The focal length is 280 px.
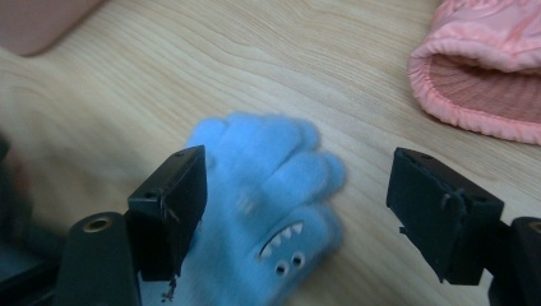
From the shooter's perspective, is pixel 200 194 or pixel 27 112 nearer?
pixel 200 194

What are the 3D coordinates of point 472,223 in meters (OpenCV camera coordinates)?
(0.048, 0.017, 0.066)

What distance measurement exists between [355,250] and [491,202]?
7.0 centimetres

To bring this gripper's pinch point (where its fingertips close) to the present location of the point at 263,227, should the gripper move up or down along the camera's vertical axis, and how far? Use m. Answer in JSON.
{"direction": "down", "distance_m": 0.022}

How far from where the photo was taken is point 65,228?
0.156 metres

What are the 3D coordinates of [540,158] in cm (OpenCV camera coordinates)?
(12.5, 0.3, 12.7)

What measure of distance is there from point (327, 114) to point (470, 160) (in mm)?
73

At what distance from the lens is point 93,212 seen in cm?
15.8

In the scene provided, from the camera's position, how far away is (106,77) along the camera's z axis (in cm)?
20.0

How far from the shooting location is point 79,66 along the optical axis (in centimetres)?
21.0

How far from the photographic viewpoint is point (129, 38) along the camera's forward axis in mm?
212

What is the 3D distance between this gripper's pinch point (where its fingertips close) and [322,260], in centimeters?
4.5

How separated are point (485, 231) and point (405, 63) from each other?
12.1 cm

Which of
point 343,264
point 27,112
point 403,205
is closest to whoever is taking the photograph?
point 403,205

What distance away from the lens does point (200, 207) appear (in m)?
0.097

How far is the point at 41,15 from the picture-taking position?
8.11 inches

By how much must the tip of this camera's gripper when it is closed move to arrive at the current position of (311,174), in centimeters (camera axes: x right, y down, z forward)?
(0.9, 0.3, 0.6)

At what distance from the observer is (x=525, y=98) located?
118 millimetres

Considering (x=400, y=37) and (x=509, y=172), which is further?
(x=400, y=37)

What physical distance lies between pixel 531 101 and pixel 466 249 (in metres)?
0.092

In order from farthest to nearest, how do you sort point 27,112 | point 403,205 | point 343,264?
point 27,112, point 343,264, point 403,205

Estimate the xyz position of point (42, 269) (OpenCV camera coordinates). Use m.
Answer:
(-0.051, 0.026, 0.062)

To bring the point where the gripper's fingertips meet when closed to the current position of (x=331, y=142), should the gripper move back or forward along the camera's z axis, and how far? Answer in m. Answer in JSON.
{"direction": "forward", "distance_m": 0.037}

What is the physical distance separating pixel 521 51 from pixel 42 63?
0.300 m

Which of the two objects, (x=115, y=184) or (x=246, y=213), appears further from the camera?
(x=115, y=184)

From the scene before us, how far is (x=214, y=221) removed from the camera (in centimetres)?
11.2

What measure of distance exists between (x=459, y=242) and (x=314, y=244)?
0.148 feet
